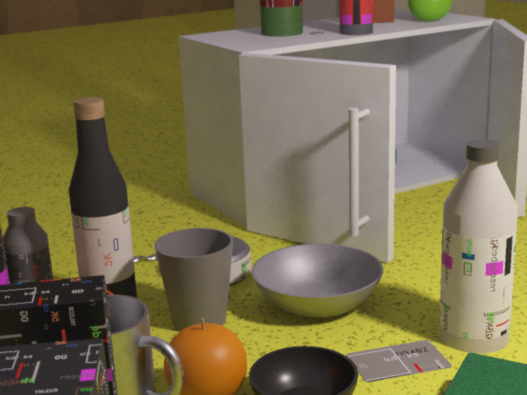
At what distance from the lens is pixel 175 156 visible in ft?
4.853

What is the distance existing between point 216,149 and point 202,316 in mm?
373

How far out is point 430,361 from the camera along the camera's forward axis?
0.790m

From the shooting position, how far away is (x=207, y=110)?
1175 mm

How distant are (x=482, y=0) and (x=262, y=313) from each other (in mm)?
1610

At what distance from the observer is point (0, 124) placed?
1757mm

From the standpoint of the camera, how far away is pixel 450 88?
136.0 centimetres

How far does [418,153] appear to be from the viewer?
4.639ft

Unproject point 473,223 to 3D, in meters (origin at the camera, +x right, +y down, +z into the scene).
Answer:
(0.189, 0.023, 0.761)

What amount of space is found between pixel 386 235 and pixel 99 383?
600 millimetres

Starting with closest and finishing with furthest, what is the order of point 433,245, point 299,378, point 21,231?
point 299,378 < point 21,231 < point 433,245

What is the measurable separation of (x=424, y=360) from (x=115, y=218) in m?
0.341

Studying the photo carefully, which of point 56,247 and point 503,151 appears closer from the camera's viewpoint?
point 56,247

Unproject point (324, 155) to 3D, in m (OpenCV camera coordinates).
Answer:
(0.073, -0.051, 1.014)

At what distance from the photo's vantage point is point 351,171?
37.59 inches

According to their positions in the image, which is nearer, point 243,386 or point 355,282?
point 243,386

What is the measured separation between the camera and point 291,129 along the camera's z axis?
1032 millimetres

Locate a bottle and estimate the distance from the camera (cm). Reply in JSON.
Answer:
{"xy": [478, 255], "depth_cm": 77.0}
